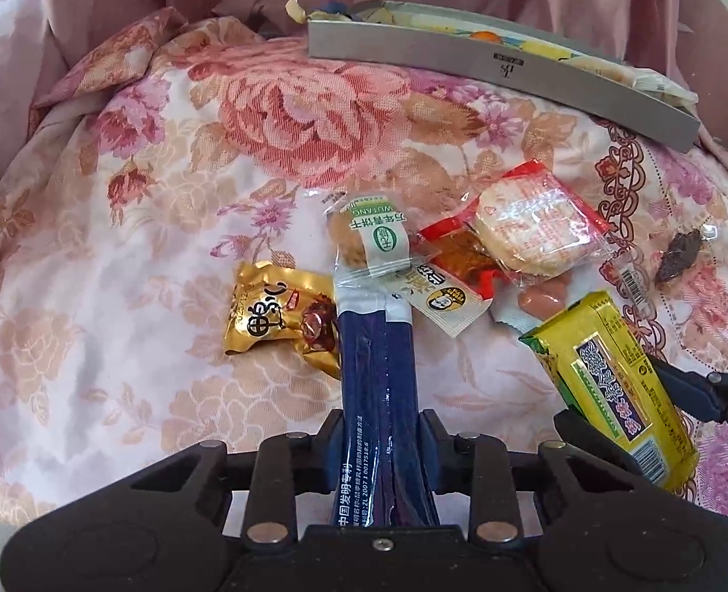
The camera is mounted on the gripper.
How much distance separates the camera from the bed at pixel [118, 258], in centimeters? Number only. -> 22.4
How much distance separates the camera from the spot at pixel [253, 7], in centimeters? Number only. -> 37.0
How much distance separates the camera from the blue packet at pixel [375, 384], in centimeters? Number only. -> 14.7
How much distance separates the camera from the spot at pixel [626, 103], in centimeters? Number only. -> 23.7
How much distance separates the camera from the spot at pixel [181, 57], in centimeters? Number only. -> 29.7
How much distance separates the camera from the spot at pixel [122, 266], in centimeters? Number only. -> 22.0
